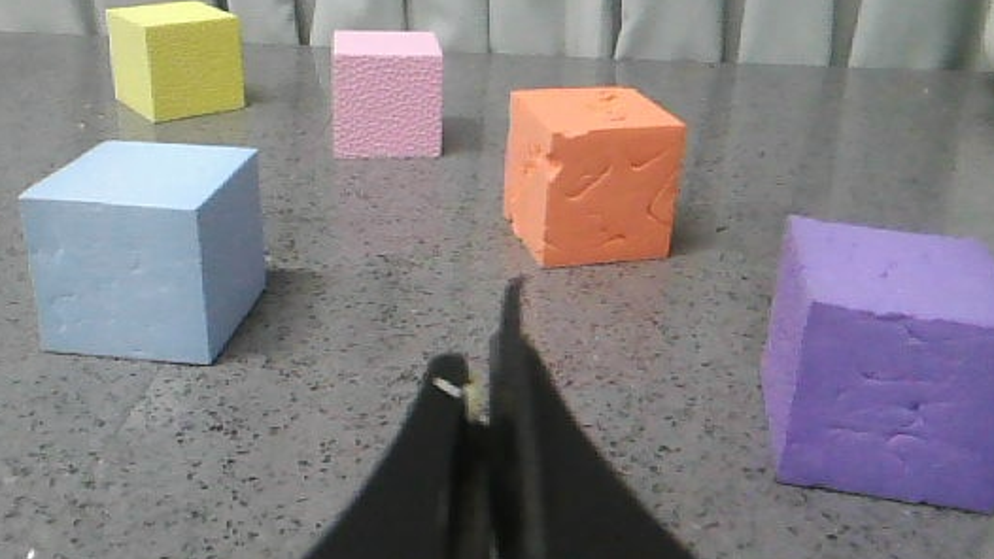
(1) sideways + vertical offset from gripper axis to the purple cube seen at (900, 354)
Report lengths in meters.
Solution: right by 0.111 and down by 0.063
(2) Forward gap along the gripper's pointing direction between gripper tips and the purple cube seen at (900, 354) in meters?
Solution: 0.119
